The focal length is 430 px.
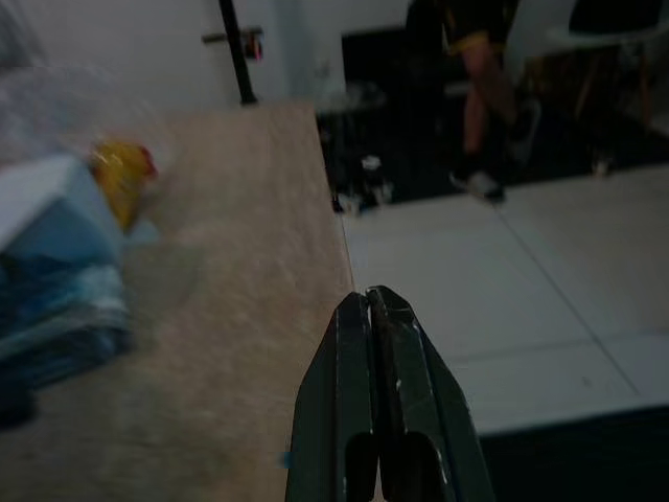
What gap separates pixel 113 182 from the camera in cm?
31.8

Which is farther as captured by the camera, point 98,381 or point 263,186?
point 263,186

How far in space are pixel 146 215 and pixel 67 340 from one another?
0.151 metres

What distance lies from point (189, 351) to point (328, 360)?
0.597 feet

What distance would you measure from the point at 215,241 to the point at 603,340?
104.8 centimetres

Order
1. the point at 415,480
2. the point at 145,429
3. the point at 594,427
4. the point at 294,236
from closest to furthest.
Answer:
the point at 415,480 → the point at 145,429 → the point at 294,236 → the point at 594,427

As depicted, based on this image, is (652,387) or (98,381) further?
(652,387)

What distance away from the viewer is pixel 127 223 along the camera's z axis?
0.332m

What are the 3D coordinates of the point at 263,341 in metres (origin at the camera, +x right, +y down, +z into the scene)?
(-0.041, 0.051, 0.238)

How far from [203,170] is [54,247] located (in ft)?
0.587

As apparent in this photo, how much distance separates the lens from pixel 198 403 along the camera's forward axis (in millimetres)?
210

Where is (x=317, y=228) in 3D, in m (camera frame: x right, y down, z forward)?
(-0.015, -0.015, 0.315)

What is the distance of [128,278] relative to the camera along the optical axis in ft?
0.947

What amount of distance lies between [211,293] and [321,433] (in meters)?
0.221

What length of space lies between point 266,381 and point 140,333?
87mm

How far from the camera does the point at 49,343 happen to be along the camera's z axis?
0.220m

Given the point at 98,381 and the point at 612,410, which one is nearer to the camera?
the point at 98,381

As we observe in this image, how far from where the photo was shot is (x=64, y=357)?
22.6cm

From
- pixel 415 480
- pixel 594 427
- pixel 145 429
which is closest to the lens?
pixel 415 480

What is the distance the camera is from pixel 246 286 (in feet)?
0.898

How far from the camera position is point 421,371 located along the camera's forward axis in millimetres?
72

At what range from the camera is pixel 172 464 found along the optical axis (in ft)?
0.612

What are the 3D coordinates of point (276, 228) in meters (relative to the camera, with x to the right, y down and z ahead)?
(-0.046, -0.015, 0.321)
